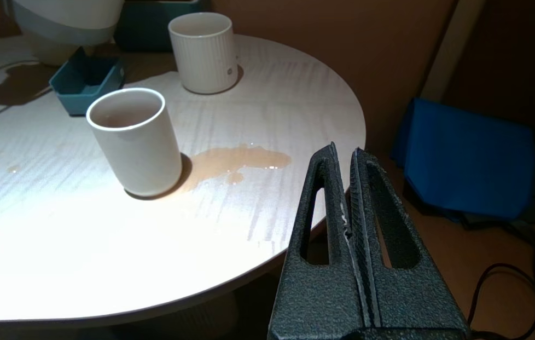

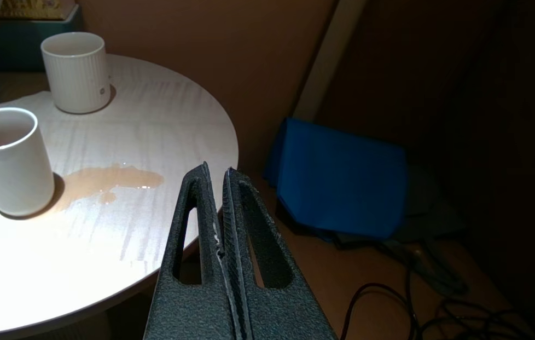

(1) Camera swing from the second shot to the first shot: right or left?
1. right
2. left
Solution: 2.
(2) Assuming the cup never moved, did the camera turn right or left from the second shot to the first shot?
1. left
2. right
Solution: 1.
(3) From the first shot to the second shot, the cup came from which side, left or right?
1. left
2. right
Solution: 2.
